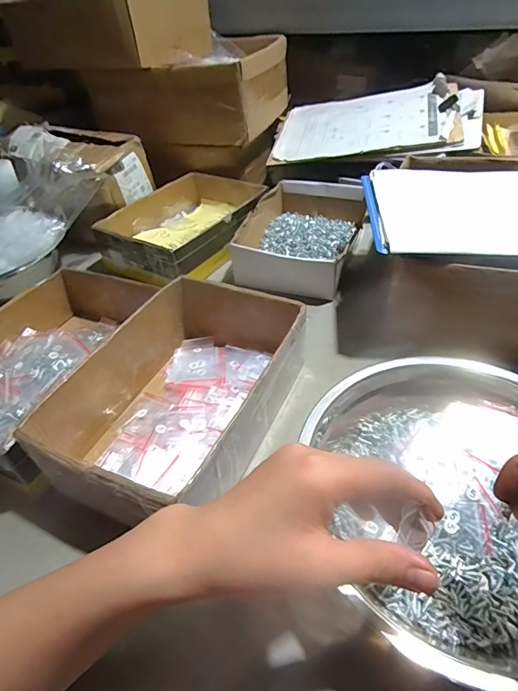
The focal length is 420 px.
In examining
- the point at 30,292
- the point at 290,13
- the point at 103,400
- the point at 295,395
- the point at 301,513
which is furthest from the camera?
the point at 290,13

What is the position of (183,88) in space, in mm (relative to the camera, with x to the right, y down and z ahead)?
(-127, -433, 707)

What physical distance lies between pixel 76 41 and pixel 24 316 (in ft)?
1.547

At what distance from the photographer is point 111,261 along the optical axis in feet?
2.152

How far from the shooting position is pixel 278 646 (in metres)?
0.289

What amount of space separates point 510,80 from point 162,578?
1.010 metres

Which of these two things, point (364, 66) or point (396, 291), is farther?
point (364, 66)

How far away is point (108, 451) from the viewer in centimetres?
40.2

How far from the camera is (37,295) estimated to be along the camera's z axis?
0.520 meters

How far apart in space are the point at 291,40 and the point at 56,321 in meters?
0.707

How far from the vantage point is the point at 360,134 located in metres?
0.734

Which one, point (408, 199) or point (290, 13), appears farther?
point (290, 13)

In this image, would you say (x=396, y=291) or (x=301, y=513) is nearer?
(x=301, y=513)

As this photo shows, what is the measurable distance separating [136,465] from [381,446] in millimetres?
227

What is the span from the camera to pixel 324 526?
0.216 meters

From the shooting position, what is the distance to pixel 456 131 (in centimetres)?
66.3

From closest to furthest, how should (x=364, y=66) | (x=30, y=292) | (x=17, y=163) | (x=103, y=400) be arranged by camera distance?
1. (x=103, y=400)
2. (x=30, y=292)
3. (x=17, y=163)
4. (x=364, y=66)

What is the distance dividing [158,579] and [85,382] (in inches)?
8.87

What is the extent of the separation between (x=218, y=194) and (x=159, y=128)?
0.608 ft

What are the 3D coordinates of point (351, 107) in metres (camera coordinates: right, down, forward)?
(0.179, -0.456, 0.800)

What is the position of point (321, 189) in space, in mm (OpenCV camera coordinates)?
(108, -272, 724)

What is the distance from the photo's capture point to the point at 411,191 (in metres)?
0.535

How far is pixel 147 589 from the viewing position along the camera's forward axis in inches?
8.43
